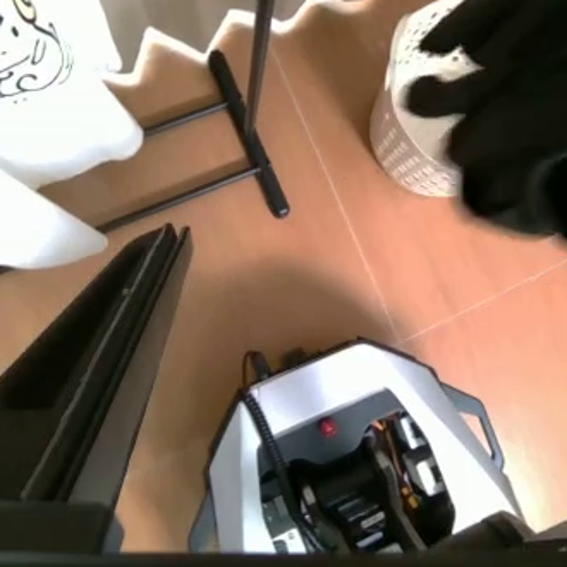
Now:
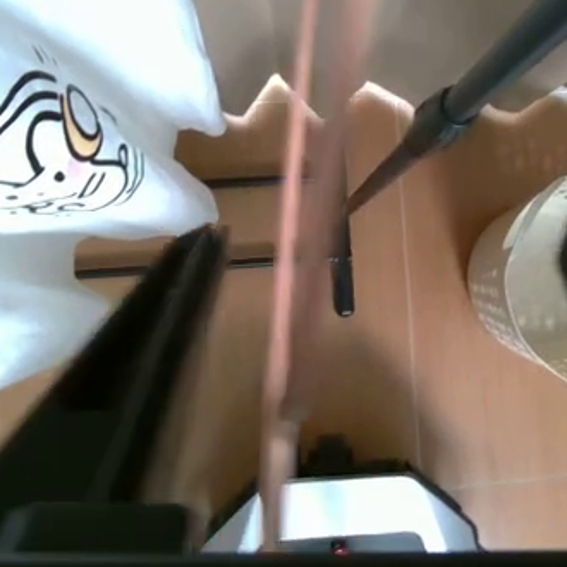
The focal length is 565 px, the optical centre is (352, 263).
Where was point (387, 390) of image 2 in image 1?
[341, 268]
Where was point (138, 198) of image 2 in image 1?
[75, 80]
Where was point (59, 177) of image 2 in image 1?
[14, 32]
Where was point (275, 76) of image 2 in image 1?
[149, 28]
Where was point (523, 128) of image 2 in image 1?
[373, 13]
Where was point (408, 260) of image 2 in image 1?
[318, 153]
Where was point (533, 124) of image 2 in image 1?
[381, 8]
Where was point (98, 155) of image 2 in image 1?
[37, 22]
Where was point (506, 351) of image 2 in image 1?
[427, 202]
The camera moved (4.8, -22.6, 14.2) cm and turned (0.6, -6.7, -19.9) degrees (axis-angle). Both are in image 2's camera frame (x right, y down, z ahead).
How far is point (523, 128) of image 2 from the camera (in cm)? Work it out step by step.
Match in image 1: (373, 13)
Lens distortion: small
Without the rotation = (373, 13) rotated by (-0.6, 6.7, 19.9) degrees = (523, 49)
Parallax in y = 49 - 128 = -79 px
Pixels from centre = 49 - 263 = -214 px
Depth = (focal length * move down - pixels from centre * move ahead) / parallax = (565 * (-22.6) - (-214) * 14.2) / (-79) = (-12769 - (-3038.8)) / (-79) = -9730.2 / (-79) = 123.2 cm
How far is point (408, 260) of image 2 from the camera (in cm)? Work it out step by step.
Match in image 1: (318, 153)
Lens distortion: small
Without the rotation = (318, 153) rotated by (-0.6, 6.7, 19.9) degrees = (421, 165)
Parallax in y = 165 - 260 = -95 px
Pixels from centre = 165 - 263 = -98 px
Depth = (focal length * move down - pixels from centre * move ahead) / parallax = (565 * (-22.6) - (-98) * 14.2) / (-95) = (-12769 - (-1391.6)) / (-95) = -11377.4 / (-95) = 119.8 cm
